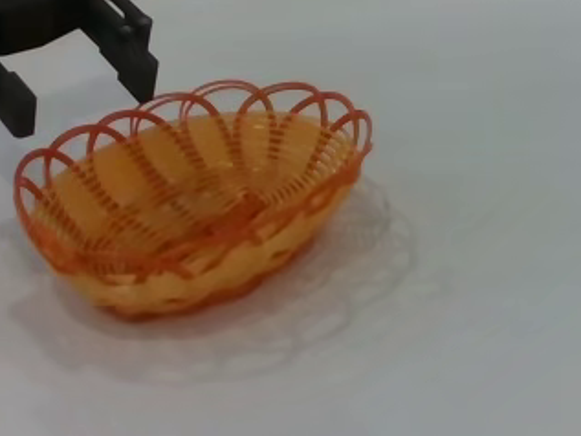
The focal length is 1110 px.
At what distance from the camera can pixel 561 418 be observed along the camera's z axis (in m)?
0.386

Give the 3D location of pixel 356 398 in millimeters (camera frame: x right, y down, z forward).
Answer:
(23, 64, 399)

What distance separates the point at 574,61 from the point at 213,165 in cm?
26.9

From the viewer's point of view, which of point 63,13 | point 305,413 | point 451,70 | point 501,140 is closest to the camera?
point 305,413

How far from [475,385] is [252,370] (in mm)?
81

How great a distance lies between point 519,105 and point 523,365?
24.5 centimetres

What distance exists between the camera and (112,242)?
0.490 meters

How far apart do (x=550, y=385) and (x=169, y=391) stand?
0.136m

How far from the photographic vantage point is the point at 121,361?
42.2 centimetres

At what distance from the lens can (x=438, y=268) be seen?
0.474 meters

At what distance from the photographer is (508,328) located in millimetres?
434

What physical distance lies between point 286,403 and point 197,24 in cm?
43.6

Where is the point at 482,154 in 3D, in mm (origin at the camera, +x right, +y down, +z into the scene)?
(98, -32, 571)

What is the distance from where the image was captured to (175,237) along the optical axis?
1.641ft

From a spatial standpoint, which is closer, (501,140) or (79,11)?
(79,11)

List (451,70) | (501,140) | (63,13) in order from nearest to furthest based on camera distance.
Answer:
(63,13) → (501,140) → (451,70)

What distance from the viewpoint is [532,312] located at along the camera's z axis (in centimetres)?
44.3

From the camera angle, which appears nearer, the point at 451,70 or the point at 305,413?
the point at 305,413

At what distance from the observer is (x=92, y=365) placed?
420 mm

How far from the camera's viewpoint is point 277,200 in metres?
0.510

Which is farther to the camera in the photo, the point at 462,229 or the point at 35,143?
the point at 35,143

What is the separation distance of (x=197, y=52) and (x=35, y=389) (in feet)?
1.191

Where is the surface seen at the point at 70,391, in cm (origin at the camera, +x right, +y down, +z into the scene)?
(-8.0, 6.3, 40.7)
